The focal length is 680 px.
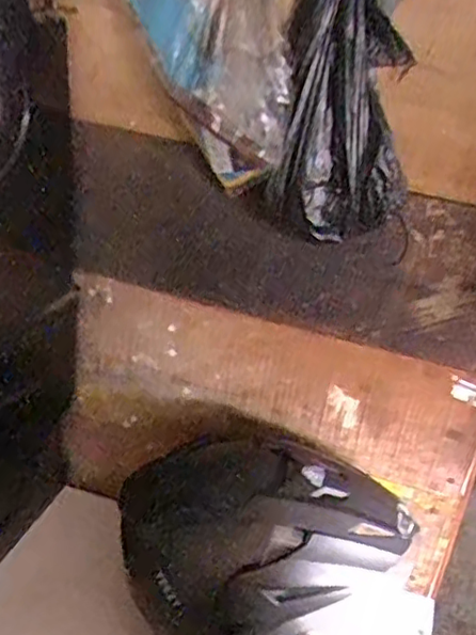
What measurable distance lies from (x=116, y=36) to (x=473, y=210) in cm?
40.5

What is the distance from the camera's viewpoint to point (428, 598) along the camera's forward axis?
2.910ft

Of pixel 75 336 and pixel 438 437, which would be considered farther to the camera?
pixel 75 336

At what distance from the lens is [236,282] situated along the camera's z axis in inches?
31.78

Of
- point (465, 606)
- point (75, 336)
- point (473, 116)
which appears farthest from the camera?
point (465, 606)

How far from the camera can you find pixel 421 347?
767mm

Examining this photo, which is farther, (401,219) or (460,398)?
(460,398)

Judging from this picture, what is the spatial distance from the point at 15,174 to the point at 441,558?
2.361ft

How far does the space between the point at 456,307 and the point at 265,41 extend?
340 millimetres

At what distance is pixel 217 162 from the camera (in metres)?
0.71

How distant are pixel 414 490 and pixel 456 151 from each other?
0.41 m

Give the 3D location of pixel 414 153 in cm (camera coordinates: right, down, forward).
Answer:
(19.3, -18.0, 74.0)

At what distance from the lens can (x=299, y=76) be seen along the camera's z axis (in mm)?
661

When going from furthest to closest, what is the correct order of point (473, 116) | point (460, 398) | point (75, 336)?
1. point (75, 336)
2. point (460, 398)
3. point (473, 116)

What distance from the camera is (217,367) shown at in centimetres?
85.3

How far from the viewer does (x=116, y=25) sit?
2.309ft

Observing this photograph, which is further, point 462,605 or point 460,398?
point 462,605

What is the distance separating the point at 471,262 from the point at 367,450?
26.9 cm

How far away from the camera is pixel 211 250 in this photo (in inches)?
31.20

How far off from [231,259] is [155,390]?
22.6 cm

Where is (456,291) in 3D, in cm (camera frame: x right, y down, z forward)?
(23.8, -2.8, 72.7)

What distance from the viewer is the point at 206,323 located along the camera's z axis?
82.6 centimetres

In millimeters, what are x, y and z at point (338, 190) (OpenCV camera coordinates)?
(102, -128, 686)
